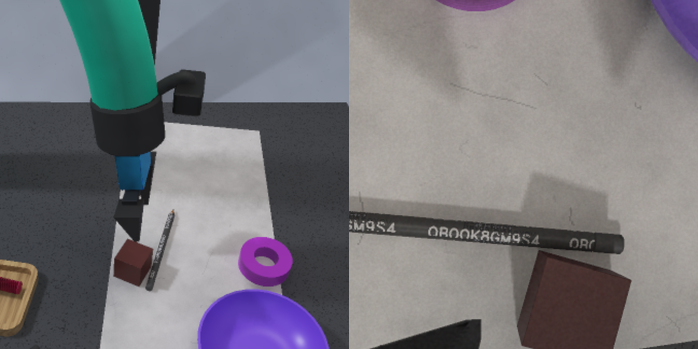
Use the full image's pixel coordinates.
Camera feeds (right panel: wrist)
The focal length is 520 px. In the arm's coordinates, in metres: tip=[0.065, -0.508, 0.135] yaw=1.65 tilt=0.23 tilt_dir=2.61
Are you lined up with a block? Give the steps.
Block: pixel (572, 309)
Spot straight below the gripper: (566, 298)
Gap right in the picture ≈ 0.004 m
Gap up in the picture ≈ -0.004 m
Picture right, in the arm's axes = (cos(yaw), sin(yaw)) = (cos(1.65), sin(1.65)) = (-0.079, 0.997)
Picture up, in the arm's axes = (-sin(yaw), cos(yaw)) = (-0.997, -0.079)
Move = gap right × picture right + gap up × picture up = 0.004 × (-0.079, 0.997) + (-0.004) × (-0.997, -0.079) = (0.004, 0.004) m
New position = tip + move = (0.065, -0.508) + (0.004, 0.004) = (0.069, -0.504) m
Distance to move = √(0.004² + 0.004²) = 0.006 m
Lined up (within 0.02 m)? 0.006 < 0.02, so yes
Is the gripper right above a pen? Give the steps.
Pen: pixel (463, 231)
Spot straight below the gripper: (566, 298)
Gap right in the picture ≈ -0.040 m
Gap up in the picture ≈ 0.025 m
Picture right, in the arm's axes = (cos(yaw), sin(yaw)) = (cos(1.65), sin(1.65)) = (-0.079, 0.997)
Picture up, in the arm's axes = (-sin(yaw), cos(yaw)) = (-0.997, -0.079)
Move = gap right × picture right + gap up × picture up = -0.040 × (-0.079, 0.997) + 0.025 × (-0.997, -0.079) = (-0.022, -0.042) m
New position = tip + move = (0.065, -0.508) + (-0.022, -0.042) = (0.043, -0.550) m
Distance to move = √((-0.022)² + (-0.042)²) = 0.047 m
Lined up (within 0.02 m)? 0.047 ≥ 0.02, so no
